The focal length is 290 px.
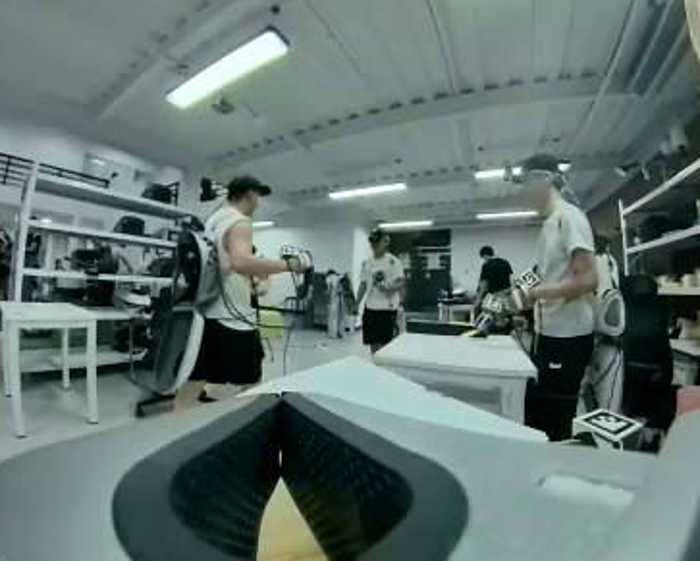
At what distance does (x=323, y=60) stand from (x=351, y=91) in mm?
539

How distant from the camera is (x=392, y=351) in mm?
1313

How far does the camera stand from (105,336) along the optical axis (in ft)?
8.784

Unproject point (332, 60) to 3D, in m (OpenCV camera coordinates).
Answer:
(-0.074, -1.913, 2.138)

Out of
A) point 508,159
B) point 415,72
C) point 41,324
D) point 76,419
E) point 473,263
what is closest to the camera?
point 41,324

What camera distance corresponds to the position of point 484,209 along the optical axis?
18.737ft

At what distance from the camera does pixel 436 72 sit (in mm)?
2330

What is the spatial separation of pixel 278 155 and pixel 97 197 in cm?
237.3

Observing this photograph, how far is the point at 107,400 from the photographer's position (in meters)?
1.845

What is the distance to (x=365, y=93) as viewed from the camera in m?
2.669

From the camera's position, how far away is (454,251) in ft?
21.055

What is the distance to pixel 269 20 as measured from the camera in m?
1.598

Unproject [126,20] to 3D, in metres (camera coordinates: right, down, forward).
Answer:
(-1.601, -1.973, 1.252)

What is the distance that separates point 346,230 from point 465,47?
13.242 ft

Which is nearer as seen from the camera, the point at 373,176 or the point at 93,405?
the point at 93,405

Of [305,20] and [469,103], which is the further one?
[469,103]

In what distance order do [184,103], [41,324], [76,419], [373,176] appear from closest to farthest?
1. [41,324]
2. [76,419]
3. [184,103]
4. [373,176]

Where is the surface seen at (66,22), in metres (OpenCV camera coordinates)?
(-2.096, -1.994, 1.030)

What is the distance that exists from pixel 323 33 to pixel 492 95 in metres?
1.803

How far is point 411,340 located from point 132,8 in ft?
9.720

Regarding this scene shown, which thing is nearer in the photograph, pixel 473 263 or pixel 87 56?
pixel 87 56

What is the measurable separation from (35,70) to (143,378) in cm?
338.9

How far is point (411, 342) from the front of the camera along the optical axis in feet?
5.084
